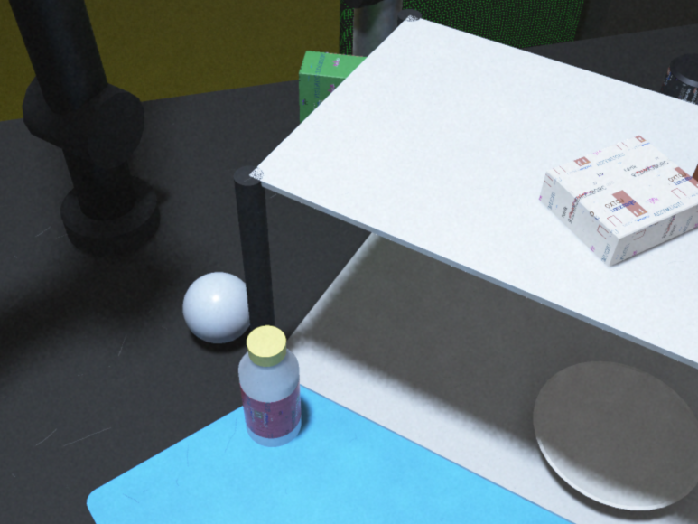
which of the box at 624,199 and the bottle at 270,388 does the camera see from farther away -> the bottle
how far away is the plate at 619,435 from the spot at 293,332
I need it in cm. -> 31 cm
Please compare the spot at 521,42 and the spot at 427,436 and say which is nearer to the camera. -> the spot at 427,436
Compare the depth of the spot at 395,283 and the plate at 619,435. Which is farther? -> the spot at 395,283
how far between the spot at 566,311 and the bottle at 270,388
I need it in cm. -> 25 cm
